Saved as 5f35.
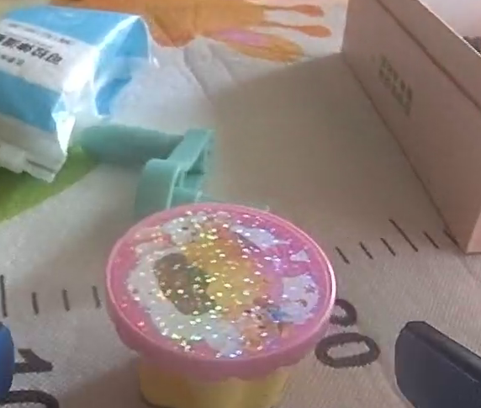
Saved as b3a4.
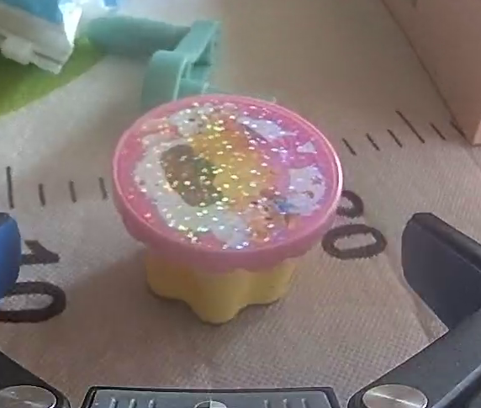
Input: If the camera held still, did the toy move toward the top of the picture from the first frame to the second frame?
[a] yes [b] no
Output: [a]
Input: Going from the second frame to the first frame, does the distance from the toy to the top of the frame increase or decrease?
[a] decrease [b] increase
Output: [b]
